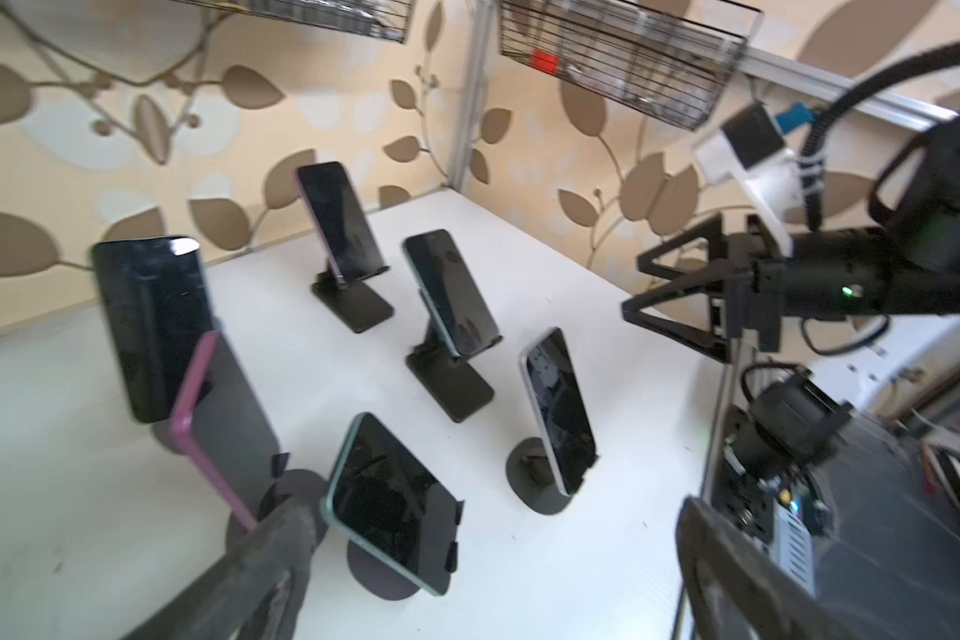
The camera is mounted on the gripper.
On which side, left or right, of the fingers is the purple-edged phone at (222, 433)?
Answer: left
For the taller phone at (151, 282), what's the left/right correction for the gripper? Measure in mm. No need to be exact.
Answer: left 291 millimetres
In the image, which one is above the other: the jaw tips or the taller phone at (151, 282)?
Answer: the taller phone at (151, 282)
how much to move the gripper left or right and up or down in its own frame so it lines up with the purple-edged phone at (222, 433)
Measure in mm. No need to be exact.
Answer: left 165 millimetres and down 81 millimetres
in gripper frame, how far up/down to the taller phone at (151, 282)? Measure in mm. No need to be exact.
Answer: down 41 millimetres
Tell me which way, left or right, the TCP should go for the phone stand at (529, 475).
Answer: right
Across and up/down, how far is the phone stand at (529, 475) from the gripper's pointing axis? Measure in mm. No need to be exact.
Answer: right 41 millimetres and down 272 millimetres
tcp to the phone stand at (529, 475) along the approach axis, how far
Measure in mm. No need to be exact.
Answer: 243 millimetres
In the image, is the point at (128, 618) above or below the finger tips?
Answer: below
